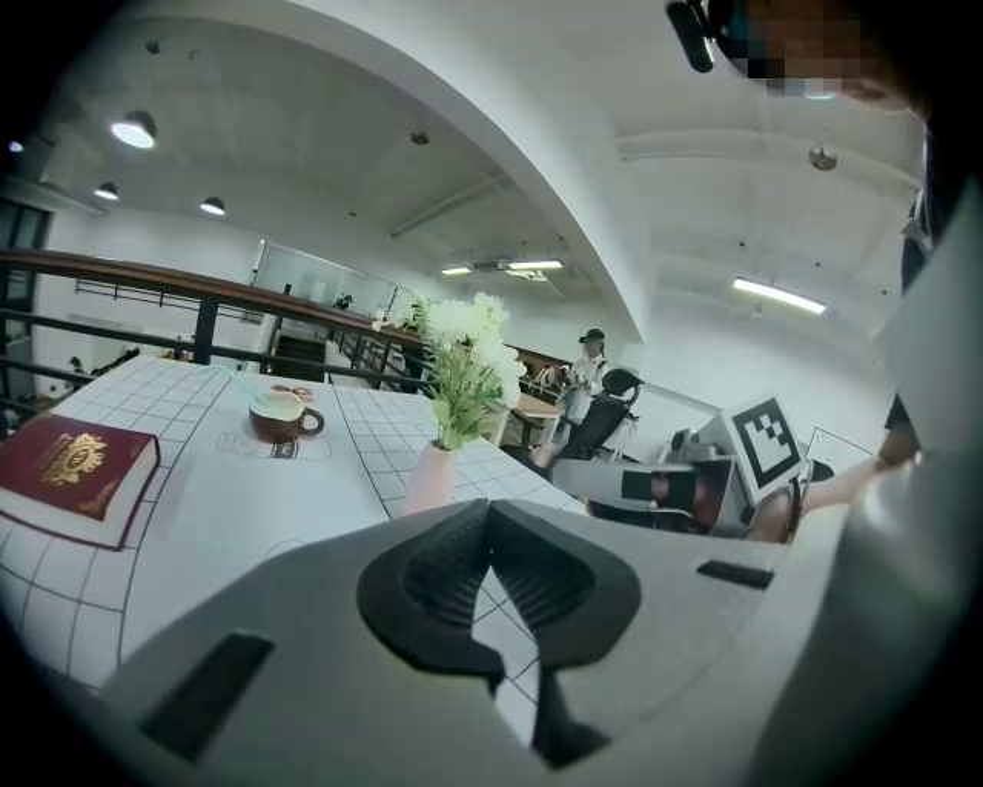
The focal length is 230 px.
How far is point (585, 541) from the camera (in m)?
0.065
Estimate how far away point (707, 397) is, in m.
2.907
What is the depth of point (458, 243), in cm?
471.1
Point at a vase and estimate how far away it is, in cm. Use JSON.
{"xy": [427, 491], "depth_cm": 26.6}
